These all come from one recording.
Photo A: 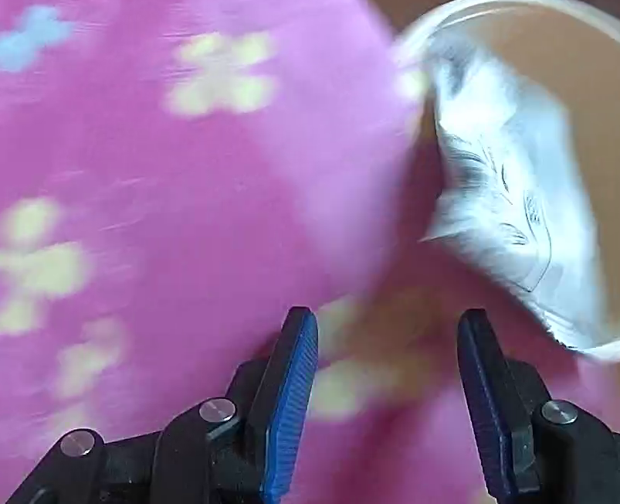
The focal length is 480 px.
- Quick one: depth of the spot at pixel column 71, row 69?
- approximately 15.9 centimeters
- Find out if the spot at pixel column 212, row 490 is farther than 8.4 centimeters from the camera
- no
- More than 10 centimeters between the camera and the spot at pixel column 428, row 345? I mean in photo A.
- yes
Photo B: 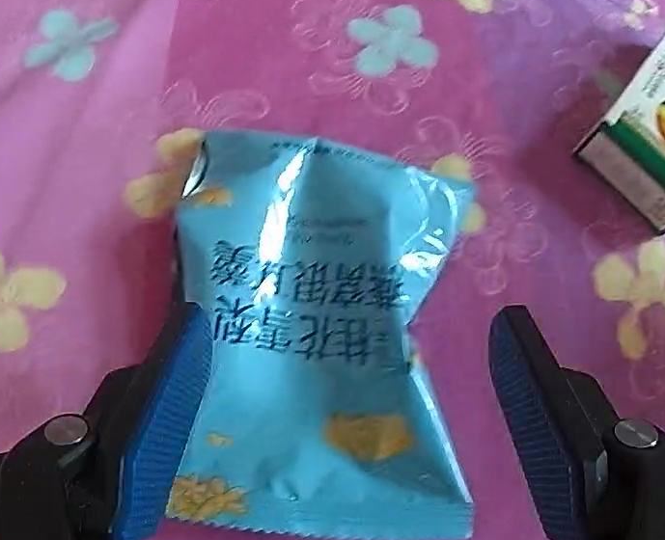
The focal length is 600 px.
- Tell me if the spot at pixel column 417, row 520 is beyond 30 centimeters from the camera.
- no
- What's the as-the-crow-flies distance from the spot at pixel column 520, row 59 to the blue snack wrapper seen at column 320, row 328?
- approximately 15.5 centimeters
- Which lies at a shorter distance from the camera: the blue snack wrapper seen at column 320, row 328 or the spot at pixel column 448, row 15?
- the blue snack wrapper seen at column 320, row 328
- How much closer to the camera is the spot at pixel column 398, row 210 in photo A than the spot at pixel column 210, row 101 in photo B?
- 5.6 centimeters
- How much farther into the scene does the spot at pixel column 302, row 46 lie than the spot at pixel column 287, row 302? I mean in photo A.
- approximately 2.8 centimeters
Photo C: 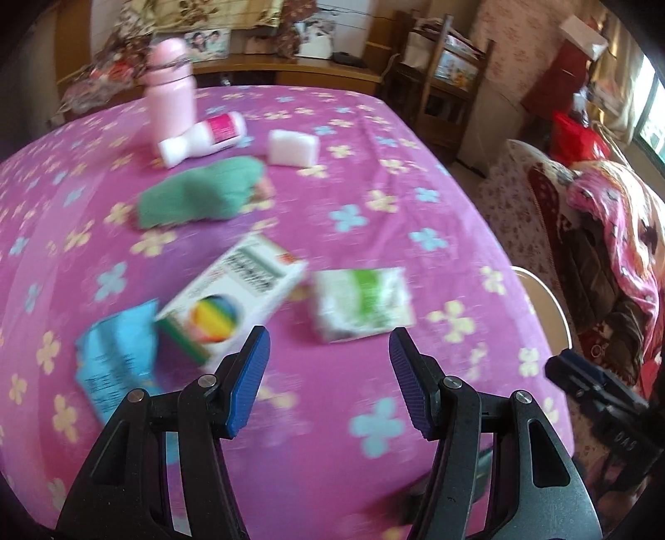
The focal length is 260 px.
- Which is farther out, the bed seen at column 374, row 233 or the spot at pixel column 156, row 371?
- the bed seen at column 374, row 233
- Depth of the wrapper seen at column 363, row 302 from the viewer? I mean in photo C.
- approximately 18.8 centimeters
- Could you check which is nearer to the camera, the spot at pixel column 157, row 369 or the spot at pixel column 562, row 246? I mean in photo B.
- the spot at pixel column 157, row 369
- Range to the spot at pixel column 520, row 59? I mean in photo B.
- approximately 23.5 centimeters
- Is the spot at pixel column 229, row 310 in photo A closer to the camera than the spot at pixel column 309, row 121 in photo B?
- yes
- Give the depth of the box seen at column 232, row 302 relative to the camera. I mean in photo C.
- approximately 15.8 centimeters
